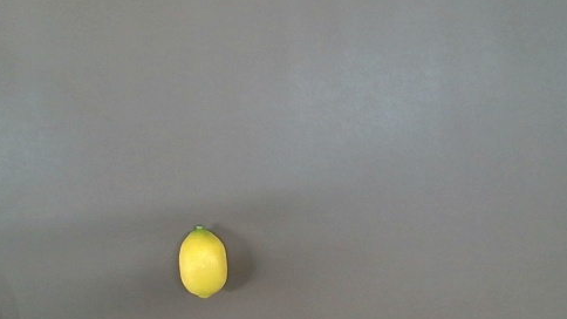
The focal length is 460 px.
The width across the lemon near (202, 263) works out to 6.3 centimetres.
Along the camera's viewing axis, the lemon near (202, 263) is 56.6 centimetres out.
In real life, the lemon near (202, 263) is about 9.1 centimetres long.
